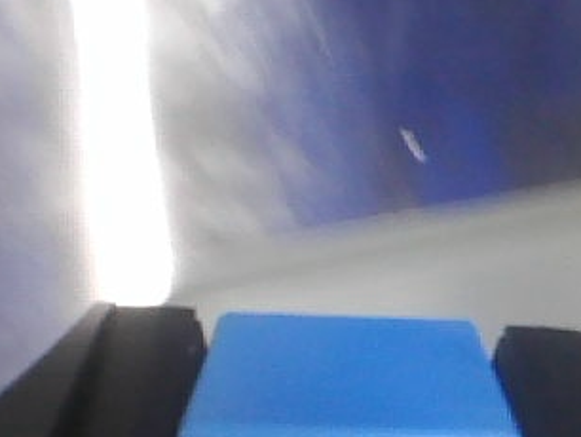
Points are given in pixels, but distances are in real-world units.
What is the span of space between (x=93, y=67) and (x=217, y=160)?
6.4 centimetres

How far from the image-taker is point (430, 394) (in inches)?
3.72

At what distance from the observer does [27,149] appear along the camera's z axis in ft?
1.14

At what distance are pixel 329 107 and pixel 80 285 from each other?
12.0cm

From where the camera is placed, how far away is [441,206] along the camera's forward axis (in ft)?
1.16

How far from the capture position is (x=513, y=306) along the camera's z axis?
0.33 metres

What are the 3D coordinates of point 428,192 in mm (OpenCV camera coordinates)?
(53, -10, 357)

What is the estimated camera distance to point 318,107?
14.63 inches

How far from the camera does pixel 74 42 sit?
37.4 cm

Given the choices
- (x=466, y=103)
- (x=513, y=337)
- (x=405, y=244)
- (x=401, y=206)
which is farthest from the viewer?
(x=466, y=103)

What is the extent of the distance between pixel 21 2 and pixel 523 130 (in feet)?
0.69

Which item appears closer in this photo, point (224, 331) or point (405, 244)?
point (224, 331)

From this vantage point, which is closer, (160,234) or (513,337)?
(513,337)

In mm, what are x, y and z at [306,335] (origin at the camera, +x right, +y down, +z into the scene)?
(2, 14, 109)

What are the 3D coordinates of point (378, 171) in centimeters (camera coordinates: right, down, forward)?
(3.4, -1.8, 36.0)

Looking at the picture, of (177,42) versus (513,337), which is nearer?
(513,337)

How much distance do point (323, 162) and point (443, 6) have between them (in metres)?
0.10

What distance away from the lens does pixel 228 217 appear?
1.123 feet

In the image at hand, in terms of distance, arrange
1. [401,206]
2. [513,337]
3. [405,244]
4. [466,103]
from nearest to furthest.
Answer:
[513,337], [405,244], [401,206], [466,103]

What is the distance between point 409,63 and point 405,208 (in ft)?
0.23

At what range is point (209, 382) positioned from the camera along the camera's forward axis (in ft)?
0.32

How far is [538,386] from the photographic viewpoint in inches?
3.77

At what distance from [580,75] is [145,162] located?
0.19 metres
